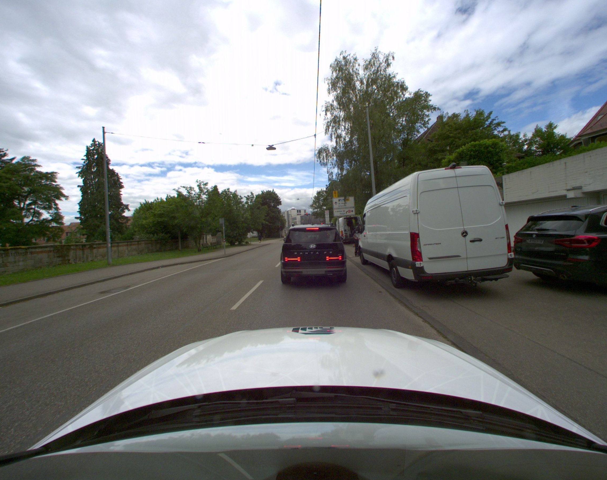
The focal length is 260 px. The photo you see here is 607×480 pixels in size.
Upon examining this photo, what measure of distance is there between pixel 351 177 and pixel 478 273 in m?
17.4

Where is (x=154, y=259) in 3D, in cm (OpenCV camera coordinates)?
(-1063, 132, 1888)

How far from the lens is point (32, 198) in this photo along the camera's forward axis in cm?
3790

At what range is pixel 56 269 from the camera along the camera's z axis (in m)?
14.9

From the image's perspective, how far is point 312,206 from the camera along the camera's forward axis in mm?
64062

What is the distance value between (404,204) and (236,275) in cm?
641

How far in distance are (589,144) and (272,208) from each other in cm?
5263

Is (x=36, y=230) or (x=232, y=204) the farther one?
(x=36, y=230)

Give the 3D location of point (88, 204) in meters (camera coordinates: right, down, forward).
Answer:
(-36.90, -6.02, 45.10)

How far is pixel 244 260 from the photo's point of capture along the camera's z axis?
48.8ft

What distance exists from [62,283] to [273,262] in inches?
326

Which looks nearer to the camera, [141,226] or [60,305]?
[60,305]

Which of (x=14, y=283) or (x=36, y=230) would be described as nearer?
(x=14, y=283)

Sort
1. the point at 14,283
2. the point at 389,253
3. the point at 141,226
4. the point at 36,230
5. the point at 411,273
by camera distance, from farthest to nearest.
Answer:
the point at 36,230
the point at 141,226
the point at 14,283
the point at 389,253
the point at 411,273

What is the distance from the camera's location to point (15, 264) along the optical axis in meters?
13.6

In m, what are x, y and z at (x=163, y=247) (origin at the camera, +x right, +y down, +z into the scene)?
(-15.25, 0.73, 28.63)

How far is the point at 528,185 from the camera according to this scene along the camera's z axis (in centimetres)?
1062

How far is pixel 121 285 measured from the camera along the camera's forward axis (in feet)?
31.5

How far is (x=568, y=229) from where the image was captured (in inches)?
184

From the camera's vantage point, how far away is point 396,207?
605 centimetres

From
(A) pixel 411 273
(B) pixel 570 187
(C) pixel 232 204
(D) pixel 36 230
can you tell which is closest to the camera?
(A) pixel 411 273

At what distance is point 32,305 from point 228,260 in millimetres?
9909

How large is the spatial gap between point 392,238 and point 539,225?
114 inches
